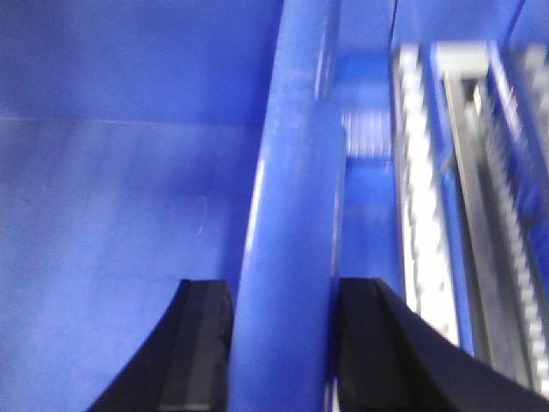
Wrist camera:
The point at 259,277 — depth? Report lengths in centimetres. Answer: Roughly 10.1 cm.
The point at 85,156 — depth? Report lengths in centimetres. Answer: Roughly 32.0 cm.
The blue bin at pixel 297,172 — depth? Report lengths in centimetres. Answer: Roughly 11.4 cm.
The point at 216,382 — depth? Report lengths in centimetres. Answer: Roughly 8.0 cm.
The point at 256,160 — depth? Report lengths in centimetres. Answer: Roughly 30.9 cm.
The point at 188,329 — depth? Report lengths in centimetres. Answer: Roughly 9.1 cm.
